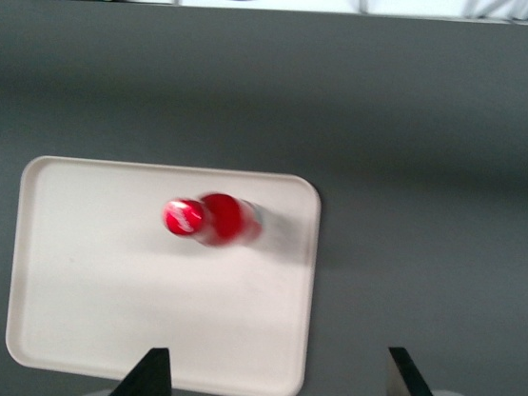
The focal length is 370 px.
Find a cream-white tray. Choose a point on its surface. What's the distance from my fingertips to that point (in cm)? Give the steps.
Where the fingertips would meet: pixel (274, 355), depth ≈ 15.5 cm
Cream-white tray: pixel (131, 295), depth ≈ 45.4 cm
Forward = object depth - fingertip depth = 45.4 - 15.5 = 29.9 cm
Right of the fingertips ≈ -19.6 cm
Down from the fingertips ≈ 2.9 cm
Total distance = sqrt(forward^2 + right^2 + down^2) = sqrt(29.9^2 + (-19.6)^2 + 2.9^2) = 35.9 cm
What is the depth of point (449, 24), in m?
0.438
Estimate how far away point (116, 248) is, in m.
0.457
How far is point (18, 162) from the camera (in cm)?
46.9
